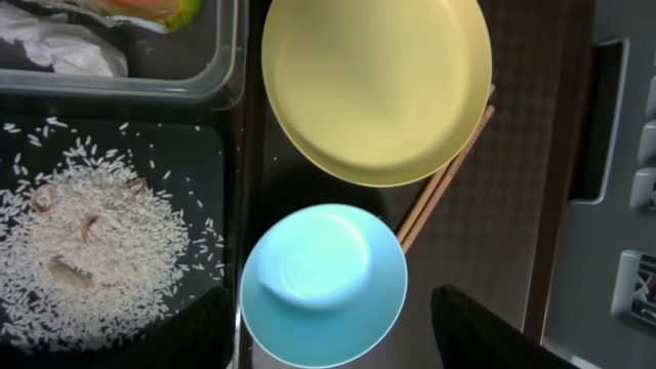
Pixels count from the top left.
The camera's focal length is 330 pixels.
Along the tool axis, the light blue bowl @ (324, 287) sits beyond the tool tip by 14.1 cm.
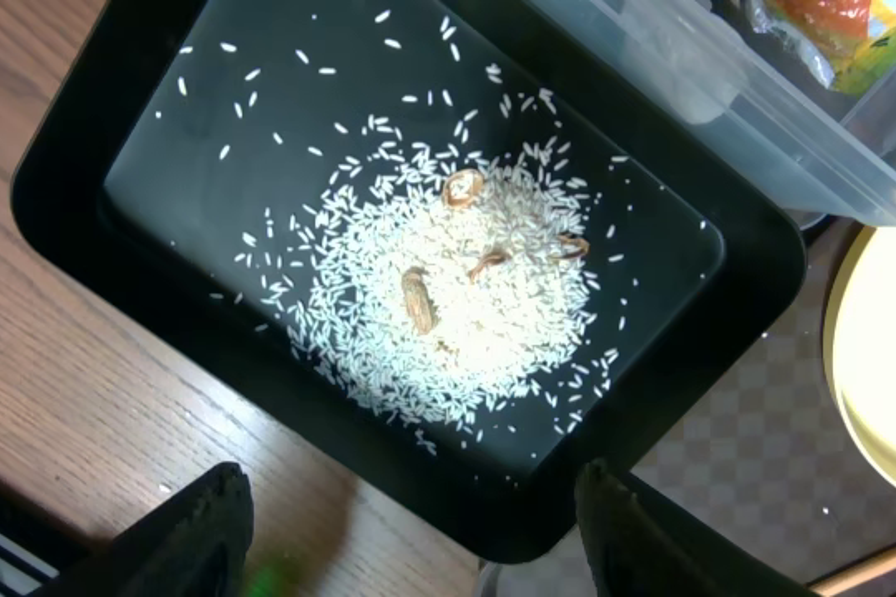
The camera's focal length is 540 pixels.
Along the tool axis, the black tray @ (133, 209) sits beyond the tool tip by 17.0 cm.
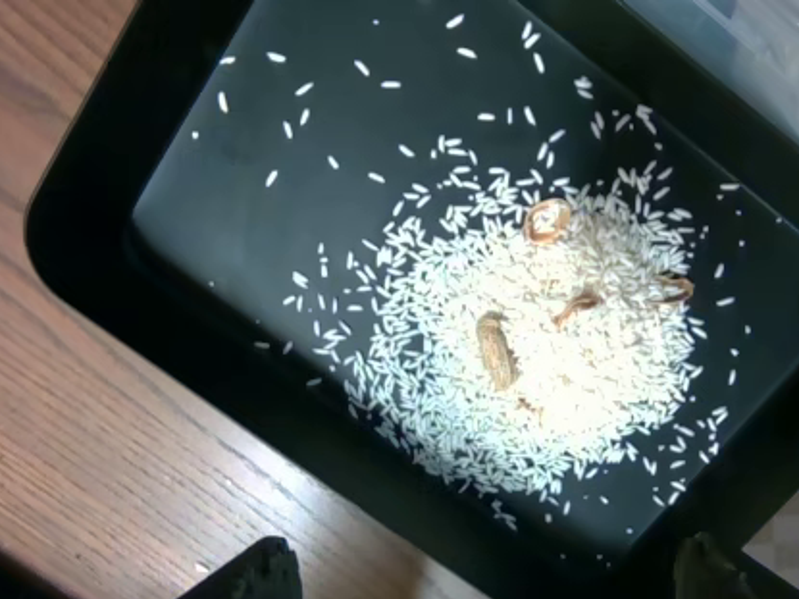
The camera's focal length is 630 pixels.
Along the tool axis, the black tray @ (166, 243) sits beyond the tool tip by 17.1 cm.
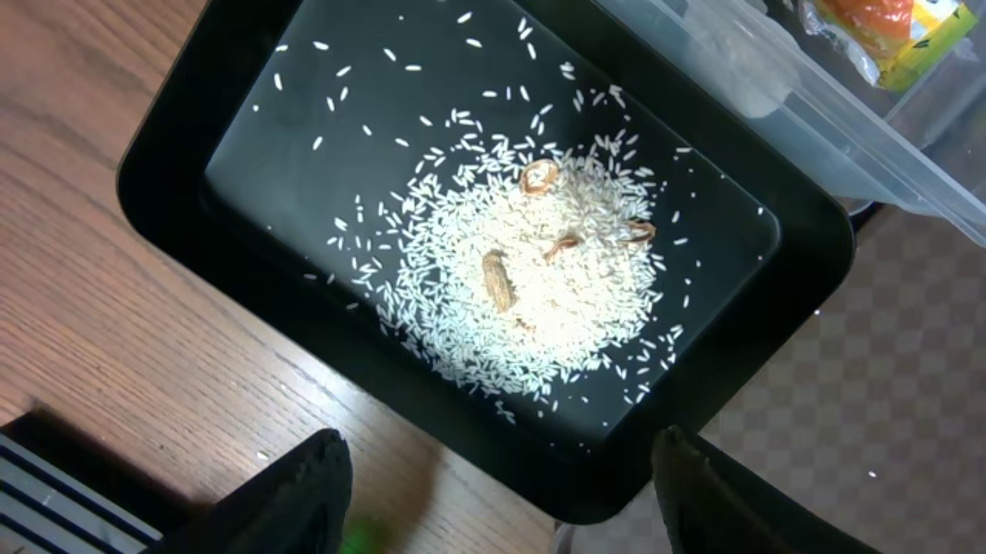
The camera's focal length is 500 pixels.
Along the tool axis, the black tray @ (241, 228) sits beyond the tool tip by 16.5 cm.
